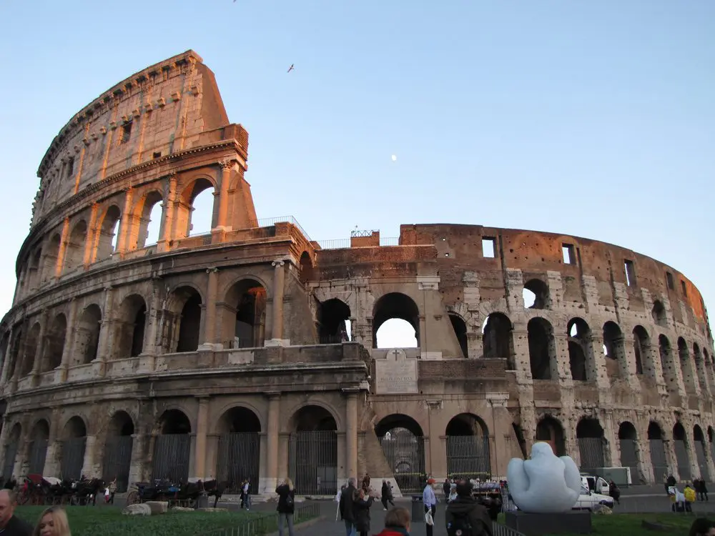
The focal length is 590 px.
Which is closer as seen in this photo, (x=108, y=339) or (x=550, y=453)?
(x=550, y=453)

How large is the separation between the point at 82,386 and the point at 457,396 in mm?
13678

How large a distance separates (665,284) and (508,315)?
11122 millimetres

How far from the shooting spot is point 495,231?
83.0 ft

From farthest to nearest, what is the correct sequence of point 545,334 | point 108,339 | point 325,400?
point 545,334, point 108,339, point 325,400

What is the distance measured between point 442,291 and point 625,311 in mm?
9312

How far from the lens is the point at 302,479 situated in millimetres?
18672

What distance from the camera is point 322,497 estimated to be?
59.3 ft

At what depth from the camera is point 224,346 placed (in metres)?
20.5

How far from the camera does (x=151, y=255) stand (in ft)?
71.9

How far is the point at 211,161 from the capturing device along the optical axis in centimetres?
2228

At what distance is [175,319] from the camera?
2169cm

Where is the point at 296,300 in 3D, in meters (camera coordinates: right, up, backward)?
(-2.05, -1.09, -19.89)

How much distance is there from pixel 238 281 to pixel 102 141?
11.8 m

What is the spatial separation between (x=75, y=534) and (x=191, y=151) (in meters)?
16.5

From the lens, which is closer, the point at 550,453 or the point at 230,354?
the point at 550,453

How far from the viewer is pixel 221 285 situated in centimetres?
2075

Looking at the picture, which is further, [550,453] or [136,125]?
[136,125]

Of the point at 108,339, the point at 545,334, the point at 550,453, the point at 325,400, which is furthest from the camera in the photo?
the point at 545,334

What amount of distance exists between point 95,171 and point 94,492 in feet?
48.9

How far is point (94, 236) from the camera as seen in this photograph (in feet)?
82.0

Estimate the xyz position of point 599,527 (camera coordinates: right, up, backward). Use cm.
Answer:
(455, -489, -1113)

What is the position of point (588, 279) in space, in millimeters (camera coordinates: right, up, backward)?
(10203, -490, -26203)
